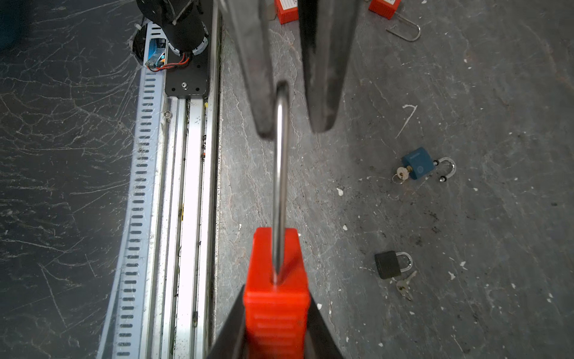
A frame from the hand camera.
Looking at this frame, how far are the fingertips from the red padlock seen at x=276, y=307? No need to be exact. Use a full sentence. -> Distance from the claw tips to the red padlock seen at x=276, y=307 is estimated at 38 millimeters.
From the tips of the fingers, how far is it to the blue padlock seen at x=418, y=163? No need to be exact. Reply in plain English. -> Straight-line range from the fingertips to the blue padlock seen at x=418, y=163: 321 millimeters.
What side-to-side motion aligns the claw with the shackle seen at x=281, y=173? No need to be exact. Use a full sentence. -> The side offset from the fingertips to the shackle seen at x=281, y=173 works out to 3 millimeters to the right.
How big a vertical shift, in the gripper's frame, aims the gripper at the shackle seen at x=281, y=173? No need to be exact. Use a full sentence. -> The up/down move of the end effector in its own frame that lines it up with the shackle seen at x=281, y=173 is 63 millimeters up.
